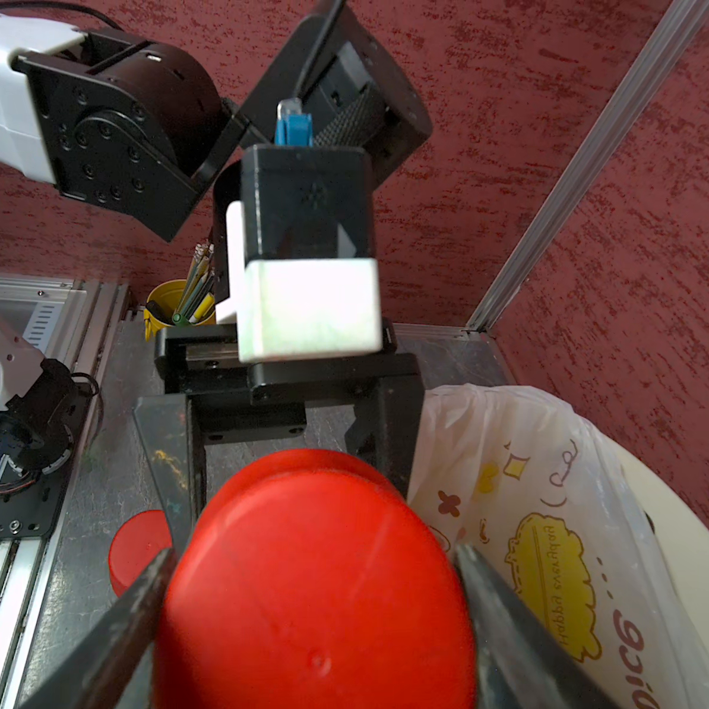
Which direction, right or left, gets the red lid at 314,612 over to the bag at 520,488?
right

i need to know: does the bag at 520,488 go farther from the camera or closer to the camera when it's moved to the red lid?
closer

